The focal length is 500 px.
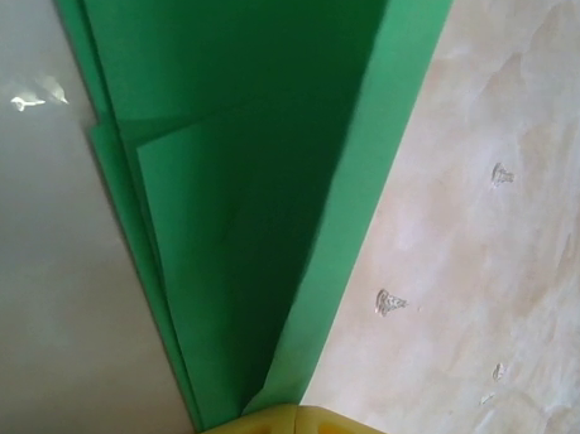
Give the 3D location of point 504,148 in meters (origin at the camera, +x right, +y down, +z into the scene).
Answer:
(0.057, -0.018, 0.134)

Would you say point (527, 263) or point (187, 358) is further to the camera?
point (527, 263)

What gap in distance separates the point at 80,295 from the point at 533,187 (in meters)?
0.138

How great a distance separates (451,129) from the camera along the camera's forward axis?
0.113 metres

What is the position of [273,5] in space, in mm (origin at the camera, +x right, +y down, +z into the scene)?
(-2, -28, 68)

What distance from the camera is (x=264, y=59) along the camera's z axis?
6.9 centimetres

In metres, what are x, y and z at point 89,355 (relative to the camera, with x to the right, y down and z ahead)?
(-0.026, 0.018, 0.064)

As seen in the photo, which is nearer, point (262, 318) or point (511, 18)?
point (262, 318)

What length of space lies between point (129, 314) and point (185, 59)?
3.4 centimetres

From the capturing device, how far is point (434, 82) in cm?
10.5

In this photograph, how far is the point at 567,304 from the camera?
20.4 centimetres

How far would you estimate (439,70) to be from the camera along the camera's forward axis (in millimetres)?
105

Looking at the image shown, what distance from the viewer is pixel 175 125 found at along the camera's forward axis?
0.208ft

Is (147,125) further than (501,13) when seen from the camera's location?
No

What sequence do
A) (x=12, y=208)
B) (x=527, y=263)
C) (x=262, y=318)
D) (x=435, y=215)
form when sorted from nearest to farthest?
(x=12, y=208)
(x=262, y=318)
(x=435, y=215)
(x=527, y=263)

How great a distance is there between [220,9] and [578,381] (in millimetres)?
265

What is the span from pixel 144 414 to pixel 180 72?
0.158 ft

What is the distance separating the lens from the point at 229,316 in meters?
0.076

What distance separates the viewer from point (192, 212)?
0.068 metres

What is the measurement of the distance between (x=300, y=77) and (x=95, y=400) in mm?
53

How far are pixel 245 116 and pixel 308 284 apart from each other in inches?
1.23

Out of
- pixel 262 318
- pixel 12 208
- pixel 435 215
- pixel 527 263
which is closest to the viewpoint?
pixel 12 208

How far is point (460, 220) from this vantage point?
4.91 inches
